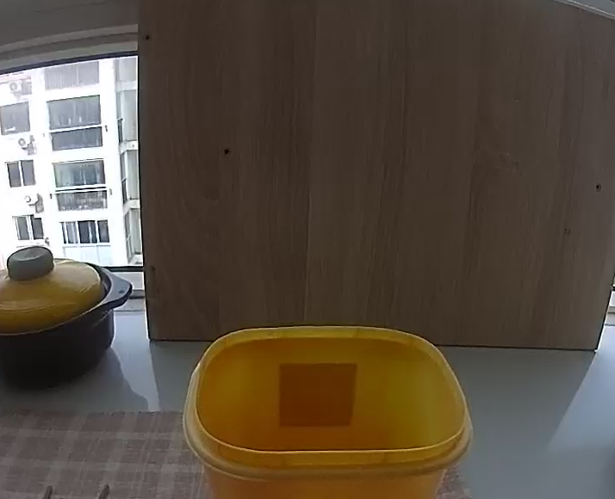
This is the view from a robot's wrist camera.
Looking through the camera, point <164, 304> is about 55.7 centimeters away.
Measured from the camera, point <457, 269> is 56.8 centimeters away.
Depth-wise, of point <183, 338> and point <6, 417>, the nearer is point <6, 417>.
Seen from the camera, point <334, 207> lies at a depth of 54.3 centimeters.
